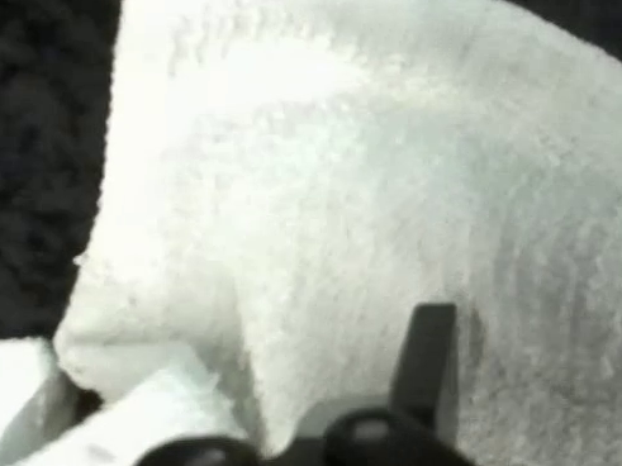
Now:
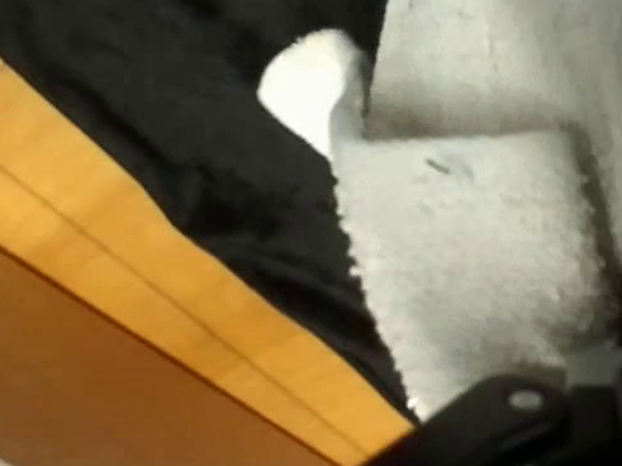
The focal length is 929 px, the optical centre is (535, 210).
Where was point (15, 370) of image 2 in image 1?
out of view
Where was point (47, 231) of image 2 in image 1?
out of view
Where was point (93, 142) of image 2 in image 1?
out of view
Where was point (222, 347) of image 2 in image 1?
out of view
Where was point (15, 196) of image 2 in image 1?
out of view
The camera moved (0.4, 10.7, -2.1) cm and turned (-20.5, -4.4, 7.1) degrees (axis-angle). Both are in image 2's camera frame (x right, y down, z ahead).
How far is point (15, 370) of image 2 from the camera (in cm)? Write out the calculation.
Match in image 1: out of view, so can't triangulate
Depth by eye: about 35.6 cm
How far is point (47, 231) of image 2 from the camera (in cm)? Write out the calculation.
Match in image 1: out of view, so can't triangulate
Depth by eye: about 37.5 cm
